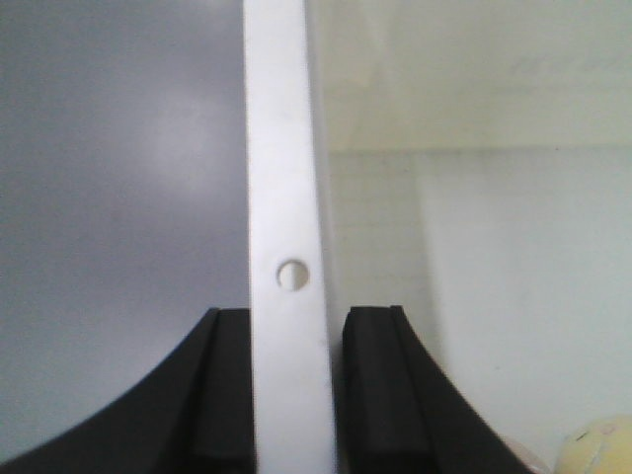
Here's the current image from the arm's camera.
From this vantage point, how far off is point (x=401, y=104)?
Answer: It's about 29.5 centimetres away.
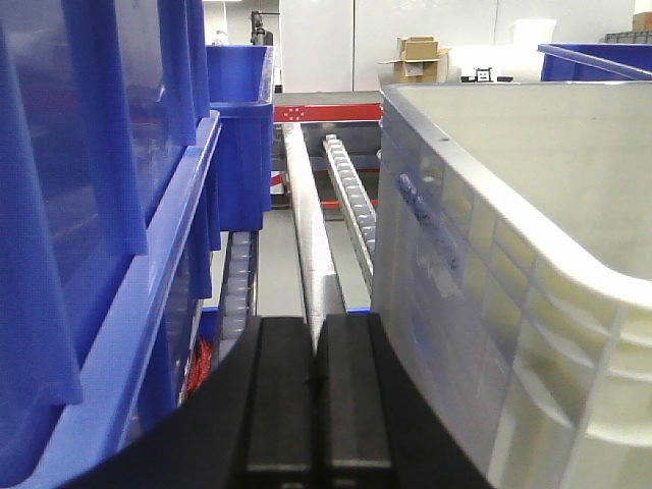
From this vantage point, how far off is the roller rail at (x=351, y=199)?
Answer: It's about 79.3 centimetres away.
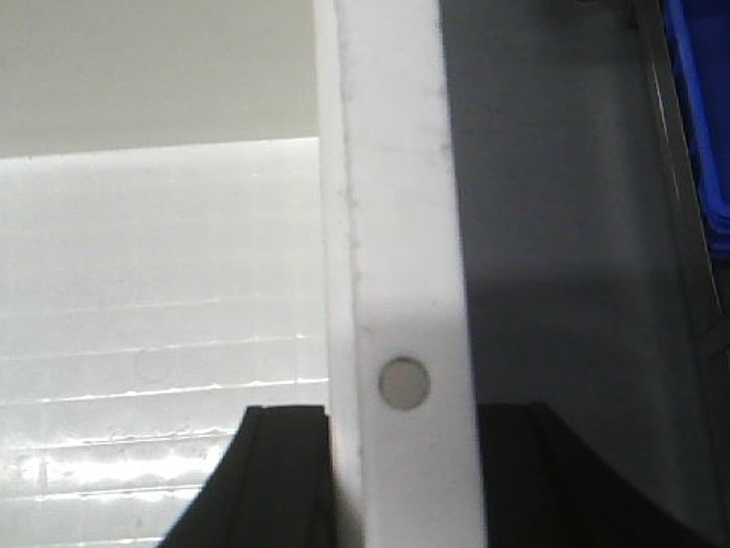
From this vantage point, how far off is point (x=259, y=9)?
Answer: It's about 24.8 centimetres away.
